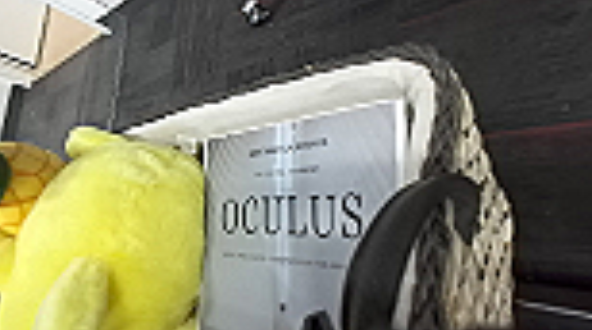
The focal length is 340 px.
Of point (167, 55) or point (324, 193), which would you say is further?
point (167, 55)

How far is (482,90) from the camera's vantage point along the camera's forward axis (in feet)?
2.501

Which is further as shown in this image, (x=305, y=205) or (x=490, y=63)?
(x=490, y=63)

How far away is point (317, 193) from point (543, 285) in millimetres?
649

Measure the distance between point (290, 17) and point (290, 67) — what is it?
18.9 cm

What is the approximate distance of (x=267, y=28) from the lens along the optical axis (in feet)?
3.980

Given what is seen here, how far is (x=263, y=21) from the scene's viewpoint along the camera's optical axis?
1223 mm

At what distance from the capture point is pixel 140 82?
170.8cm

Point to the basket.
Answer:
(497, 228)

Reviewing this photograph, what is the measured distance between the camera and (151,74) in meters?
1.654

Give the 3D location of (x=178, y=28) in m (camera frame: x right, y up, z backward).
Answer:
(-0.557, 0.648, -1.569)

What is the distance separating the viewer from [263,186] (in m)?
0.232

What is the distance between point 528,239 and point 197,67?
129.1 cm

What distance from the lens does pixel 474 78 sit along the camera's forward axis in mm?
775

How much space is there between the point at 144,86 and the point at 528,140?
1.623 m

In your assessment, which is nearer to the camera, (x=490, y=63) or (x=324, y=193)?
(x=324, y=193)

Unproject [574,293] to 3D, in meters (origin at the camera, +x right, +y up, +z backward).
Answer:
(0.490, -0.227, -0.610)

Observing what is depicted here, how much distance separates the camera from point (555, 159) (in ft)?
2.178
